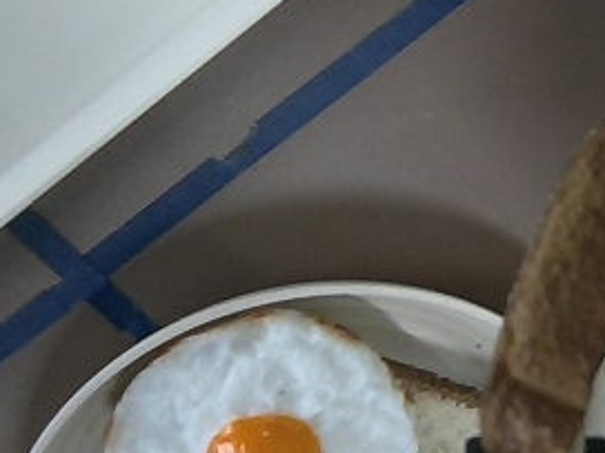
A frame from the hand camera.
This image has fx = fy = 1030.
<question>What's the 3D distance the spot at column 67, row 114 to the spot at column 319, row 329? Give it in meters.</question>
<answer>~0.094 meters</answer>
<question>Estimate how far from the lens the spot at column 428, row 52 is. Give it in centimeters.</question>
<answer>~30.0 centimeters</answer>
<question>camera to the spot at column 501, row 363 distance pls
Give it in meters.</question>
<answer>~0.149 meters</answer>
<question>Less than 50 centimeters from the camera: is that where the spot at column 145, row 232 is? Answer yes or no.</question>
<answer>yes</answer>
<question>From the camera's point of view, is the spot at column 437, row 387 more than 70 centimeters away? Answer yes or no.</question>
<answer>no</answer>
